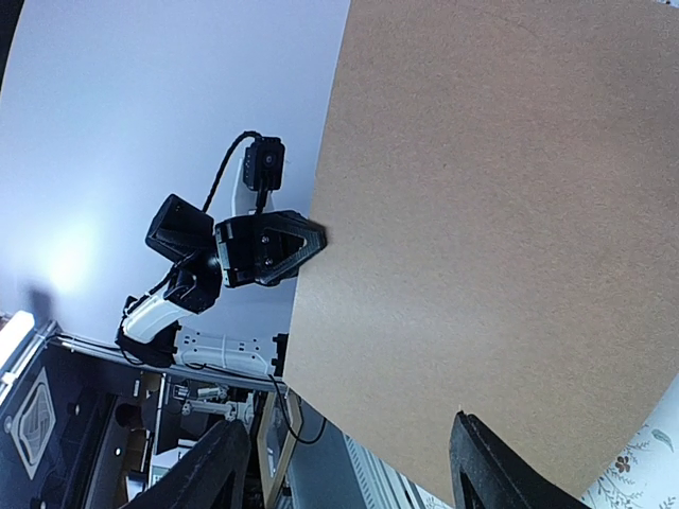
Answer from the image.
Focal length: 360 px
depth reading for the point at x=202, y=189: 73.3 centimetres.
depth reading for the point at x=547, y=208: 17.1 centimetres.
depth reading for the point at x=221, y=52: 63.6 centimetres.
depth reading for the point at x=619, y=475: 18.2 centimetres.
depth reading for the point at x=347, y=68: 27.3 centimetres.
